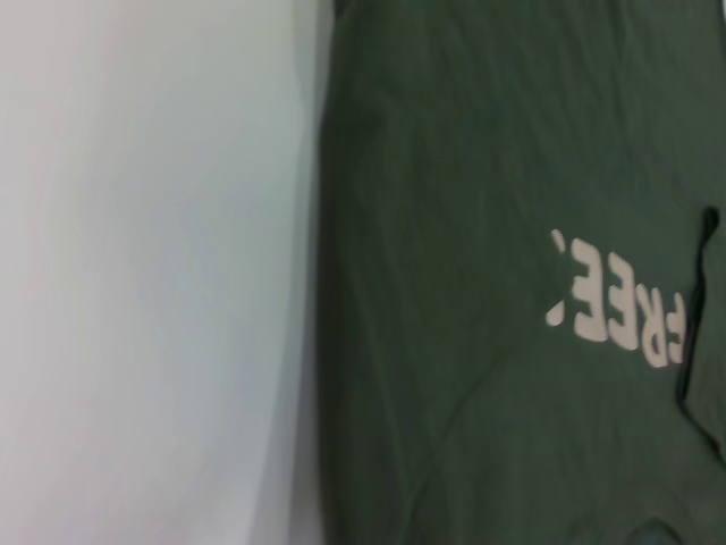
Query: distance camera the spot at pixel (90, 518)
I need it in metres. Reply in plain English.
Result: The depth of the spot at pixel (90, 518) is 0.18 metres.
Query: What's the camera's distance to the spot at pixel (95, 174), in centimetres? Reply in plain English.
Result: From the viewpoint of this photo, the spot at pixel (95, 174) is 20 centimetres away.
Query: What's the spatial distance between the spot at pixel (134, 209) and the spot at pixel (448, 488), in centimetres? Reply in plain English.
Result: The spot at pixel (448, 488) lies at a distance from the spot at pixel (134, 209) of about 16 centimetres.
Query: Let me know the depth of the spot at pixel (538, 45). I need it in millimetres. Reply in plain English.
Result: Measured from the camera, the spot at pixel (538, 45) is 388 millimetres away.
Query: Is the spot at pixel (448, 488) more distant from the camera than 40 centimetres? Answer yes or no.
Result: No
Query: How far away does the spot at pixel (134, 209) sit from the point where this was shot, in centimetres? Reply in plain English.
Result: The range from the camera to the spot at pixel (134, 209) is 20 centimetres.
